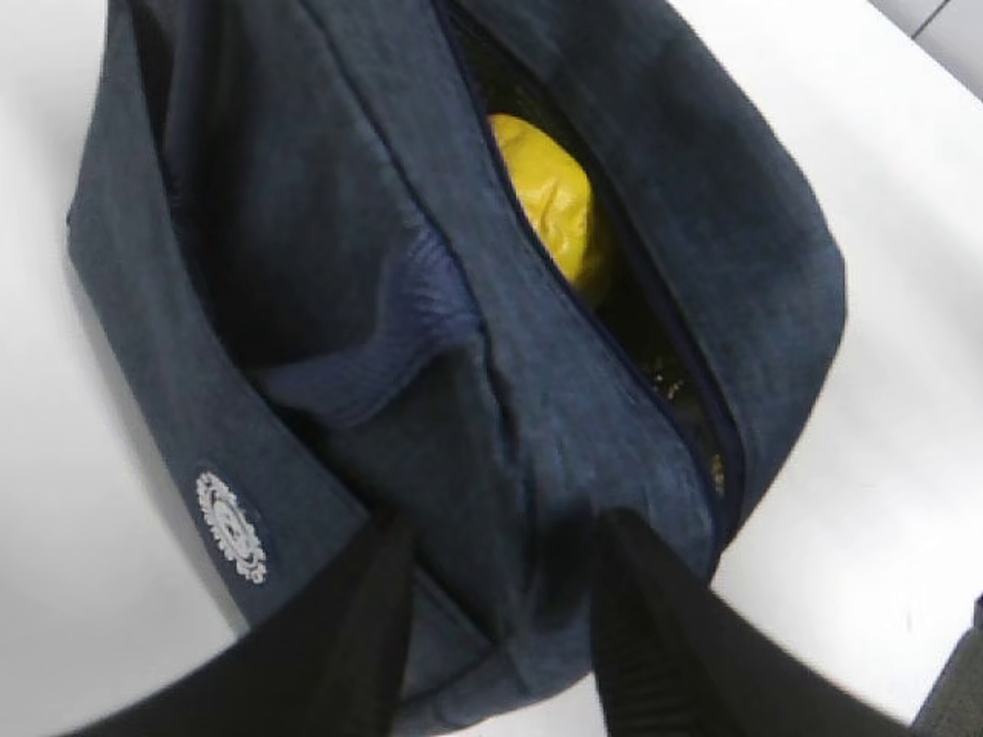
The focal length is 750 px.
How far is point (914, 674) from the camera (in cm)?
33.9
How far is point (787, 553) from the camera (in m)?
0.35
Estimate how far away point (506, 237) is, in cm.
13.5
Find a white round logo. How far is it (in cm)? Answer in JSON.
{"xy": [232, 527], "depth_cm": 20.1}
